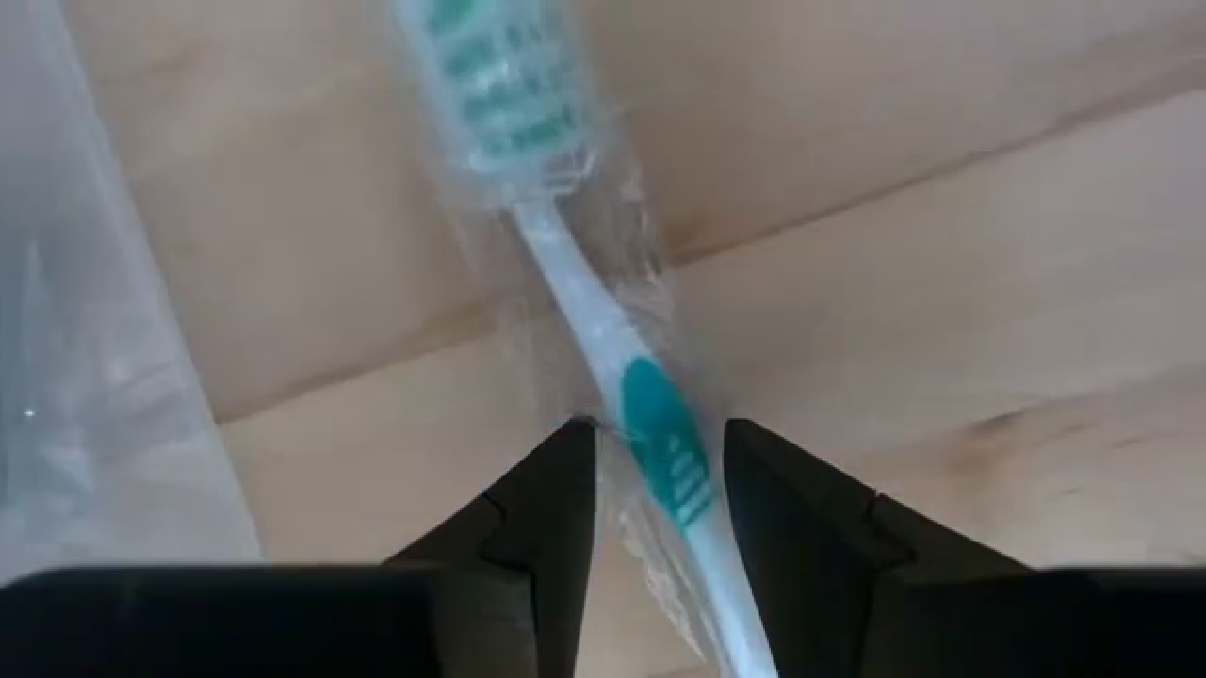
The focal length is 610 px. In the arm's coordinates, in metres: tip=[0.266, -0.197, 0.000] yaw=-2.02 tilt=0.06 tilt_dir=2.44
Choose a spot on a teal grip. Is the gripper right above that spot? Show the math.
Teal grip: at (664, 434)
Spot straight below the gripper: (662, 433)
Offset right in the image ≈ 0.000 m
Offset up in the image ≈ 0.000 m
Image right, in the arm's axes = (cos(yaw), sin(yaw)) = (cos(-2.02), sin(-2.02)) = (-0.434, -0.901)
Image up, in the arm's axes = (-sin(yaw), cos(yaw)) = (0.901, -0.434)
Move = offset right · image right + offset up · image up = 0.000 · (-0.434, -0.901) + 0.000 · (0.901, -0.434) = (0.000, 0.000) m
Target = tip + move = (0.266, -0.197) + (0.000, 0.000) = (0.266, -0.197) m
Distance to move = √(0.000² + 0.000²) = 0.000 m
Lined up (within 0.02 m)? 0.000 < 0.02, so yes
